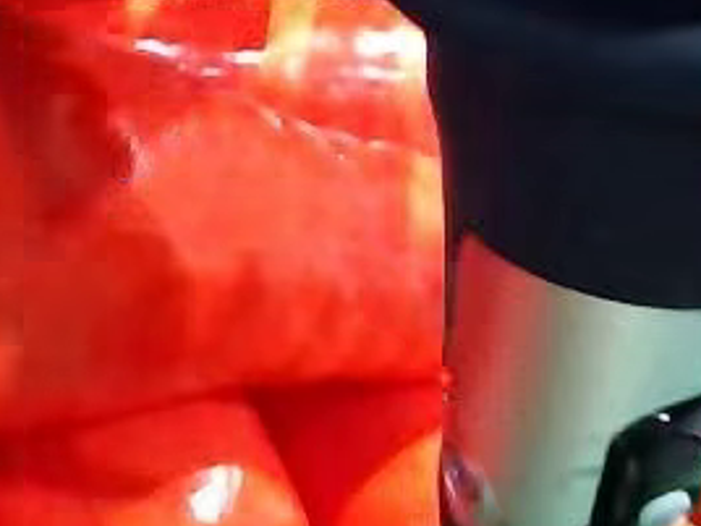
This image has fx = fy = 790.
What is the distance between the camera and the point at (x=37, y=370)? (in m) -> Roughly 0.095 meters
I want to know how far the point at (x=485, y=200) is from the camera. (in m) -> Roughly 0.072 meters
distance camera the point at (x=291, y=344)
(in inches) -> Roughly 4.6 inches
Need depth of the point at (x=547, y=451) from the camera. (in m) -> Roughly 0.083 meters
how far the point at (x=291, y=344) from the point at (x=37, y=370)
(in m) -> Roughly 0.037 meters
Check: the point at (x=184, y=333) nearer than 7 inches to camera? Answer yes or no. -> Yes
